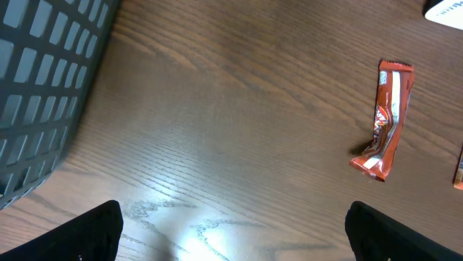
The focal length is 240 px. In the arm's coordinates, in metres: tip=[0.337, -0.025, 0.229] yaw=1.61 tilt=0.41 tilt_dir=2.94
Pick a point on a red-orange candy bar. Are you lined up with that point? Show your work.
Red-orange candy bar: at (373, 162)
Where the gripper would land: (215, 144)
Gap right in the picture ≈ 0.214 m
Gap up in the picture ≈ -0.021 m
Picture right, in the arm's axes = (cos(yaw), sin(yaw)) = (cos(1.61), sin(1.61)) = (-0.039, 0.999)
Picture up, in the arm's axes = (-sin(yaw), cos(yaw)) = (-0.999, -0.039)
Move = gap right × picture right + gap up × picture up = 0.214 × (-0.039, 0.999) + (-0.021) × (-0.999, -0.039) = (0.013, 0.215) m
Goal = tip + move = (0.337, -0.025) + (0.013, 0.215) = (0.350, 0.190) m
Length of the move = √(0.013² + 0.215²) = 0.215 m
Lined up (within 0.02 m)? 0.215 ≥ 0.02, so no
